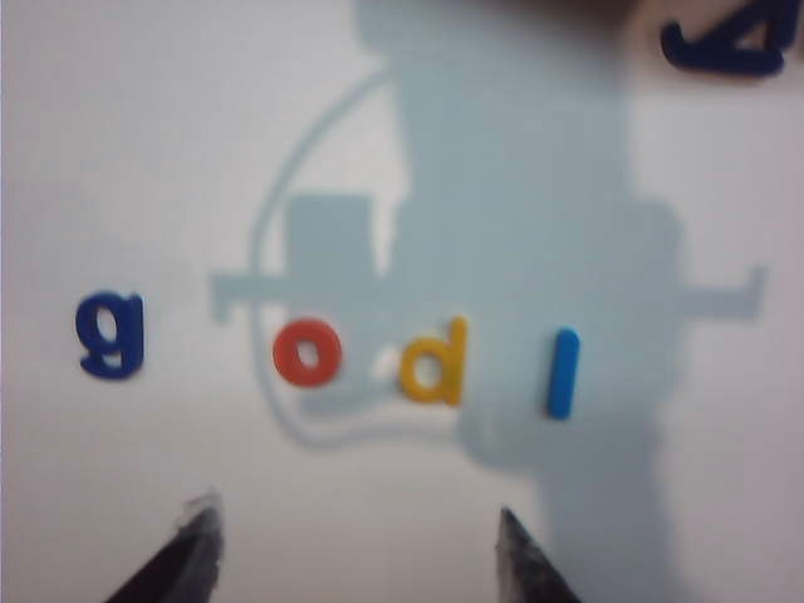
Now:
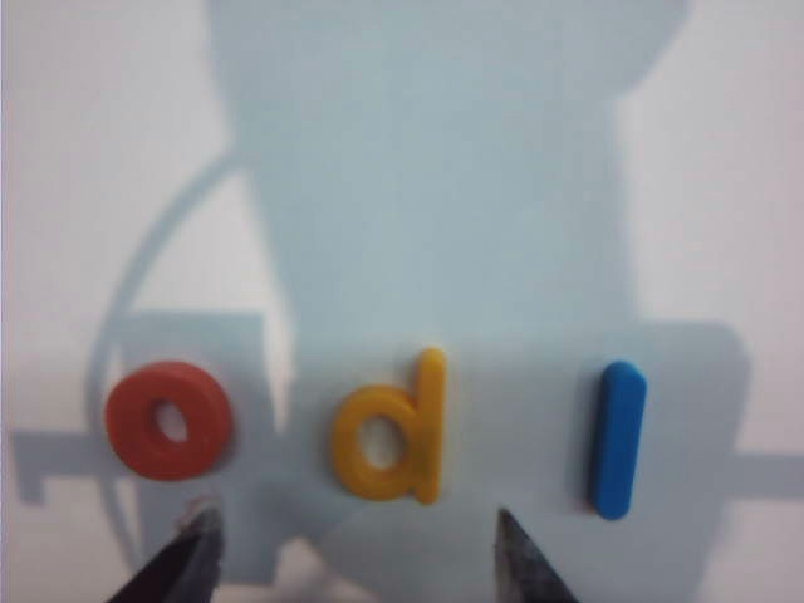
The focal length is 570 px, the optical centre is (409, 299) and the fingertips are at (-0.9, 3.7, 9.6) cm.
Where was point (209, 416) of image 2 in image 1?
[331, 350]
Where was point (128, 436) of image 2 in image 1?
[284, 359]
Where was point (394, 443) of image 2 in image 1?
[436, 370]
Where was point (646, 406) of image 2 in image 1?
[581, 354]
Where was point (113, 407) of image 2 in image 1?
[278, 342]
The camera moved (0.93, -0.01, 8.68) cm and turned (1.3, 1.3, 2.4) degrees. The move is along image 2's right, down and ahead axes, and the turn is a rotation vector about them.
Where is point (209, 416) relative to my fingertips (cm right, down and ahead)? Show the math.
In image 1: (331, 350)
Lens distortion: small
Corrected for the turn = (331, 350) rotated by (-1.3, -1.3, -2.4) degrees = (320, 367)
Disparity in x = 320 - 209 = 111 px
Pixels from centre = 320 - 409 = -89 px
Depth = (focal length · move right - pixels from centre · move ahead) / disparity = (570 · 0.93 - (-89) · 8.68) / 111 = (530.1 - (-772.52)) / 111 = 1302.62 / 111 = 11.7 cm
Right of the camera = (x - centre x) · depth / focal length = (209 - 409) · 11.7 / 570 = -4.1 cm
Down from the camera = (y - centre y) · depth / focal length = (416 - 299) · 11.7 / 570 = 2.4 cm
Offset = (right, down, depth) - fingertips = (-4.1, 2.4, 11.7) - (-0.9, 3.7, 9.6) = (-3.2, -1.3, 2.1) cm
Between the fingers? no
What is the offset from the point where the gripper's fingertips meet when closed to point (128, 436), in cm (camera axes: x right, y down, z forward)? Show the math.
In image 1: (284, 359)
Lens distortion: small
Corrected for the turn = (284, 359) rotated by (-1.3, -1.3, -2.4) degrees = (273, 378)
Disparity in x = 273 - 128 = 145 px
Pixels from centre = 273 - 409 = -136 px
Depth = (focal length · move right - pixels from centre · move ahead) / disparity = (570 · 0.93 - (-136) · 8.68) / 145 = (530.1 - (-1180.48)) / 145 = 1710.58 / 145 = 11.8 cm
Right of the camera = (x - centre x) · depth / focal length = (128 - 409) · 11.8 / 570 = -5.8 cm
Down from the camera = (y - centre y) · depth / focal length = (436 - 299) · 11.8 / 570 = 2.8 cm
Offset = (right, down, depth) - fingertips = (-5.8, 2.8, 11.8) - (-0.9, 3.7, 9.6) = (-4.9, -0.9, 2.2) cm
Between the fingers? no
